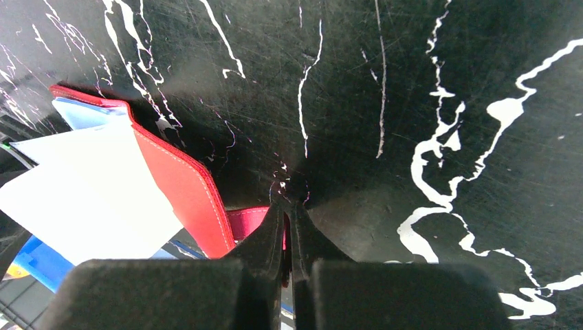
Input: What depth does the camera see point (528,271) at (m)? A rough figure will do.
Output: 0.11
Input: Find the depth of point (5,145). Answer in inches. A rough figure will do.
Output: 13
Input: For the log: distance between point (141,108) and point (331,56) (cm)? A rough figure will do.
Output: 12
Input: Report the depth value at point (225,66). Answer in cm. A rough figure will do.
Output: 11
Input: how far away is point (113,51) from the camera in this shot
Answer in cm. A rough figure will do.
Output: 14
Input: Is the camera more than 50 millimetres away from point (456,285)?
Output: no
